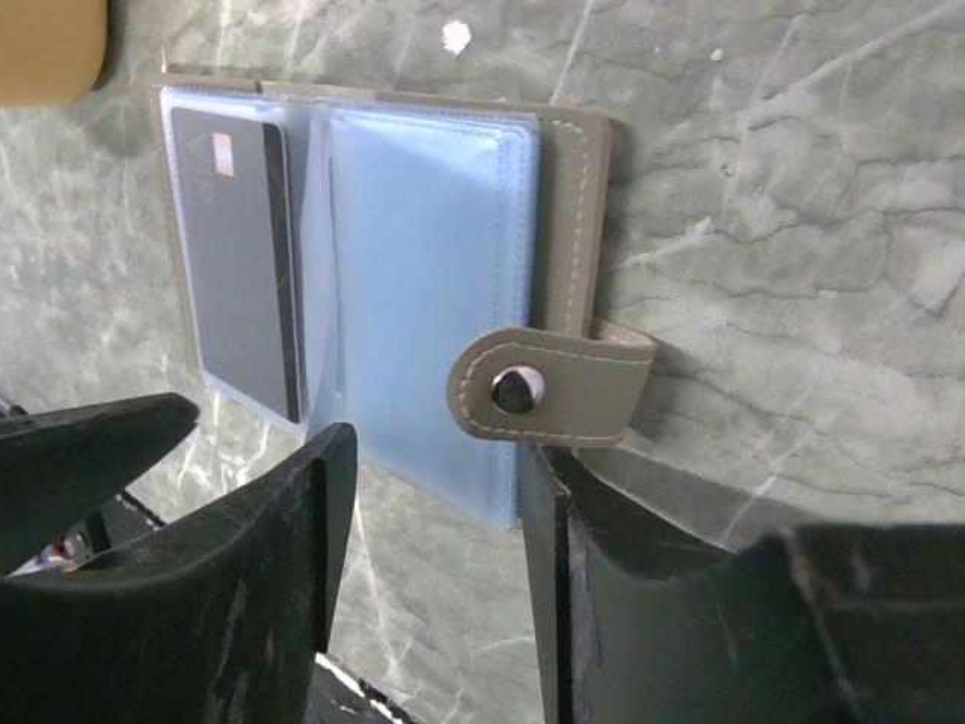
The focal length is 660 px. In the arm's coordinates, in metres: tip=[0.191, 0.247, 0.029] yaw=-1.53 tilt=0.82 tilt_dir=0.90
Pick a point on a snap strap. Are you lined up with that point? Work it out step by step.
Snap strap: pixel (551, 383)
Where the gripper would land, going straight down: (458, 429)
Error right in the picture ≈ 0.029 m
Error up in the picture ≈ 0.022 m
Picture right, in the arm's axes = (cos(yaw), sin(yaw)) = (cos(-1.53), sin(-1.53)) = (0.041, -0.999)
Picture up, in the arm's axes = (-sin(yaw), cos(yaw)) = (0.999, 0.041)
Move = error right × picture right + error up × picture up = 0.029 × (0.041, -0.999) + 0.022 × (0.999, 0.041) = (0.023, -0.028) m
Goal = tip + move = (0.191, 0.247) + (0.023, -0.028) = (0.214, 0.219) m
Distance to move = √(0.023² + (-0.028)²) = 0.036 m
Lined up (within 0.02 m)? 0.036 ≥ 0.02, so no
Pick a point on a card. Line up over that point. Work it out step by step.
Card: pixel (243, 264)
Where the gripper would land, going straight down: (458, 429)
Error right in the picture ≈ -0.077 m
Error up in the picture ≈ 0.029 m
Picture right, in the arm's axes = (cos(yaw), sin(yaw)) = (cos(-1.53), sin(-1.53)) = (0.041, -0.999)
Picture up, in the arm's axes = (-sin(yaw), cos(yaw)) = (0.999, 0.041)
Move = error right × picture right + error up × picture up = -0.077 × (0.041, -0.999) + 0.029 × (0.999, 0.041) = (0.026, 0.078) m
Goal = tip + move = (0.191, 0.247) + (0.026, 0.078) = (0.217, 0.325) m
Distance to move = √(0.026² + 0.078²) = 0.082 m
Lined up before moving (within 0.02 m)? 0.082 ≥ 0.02, so no
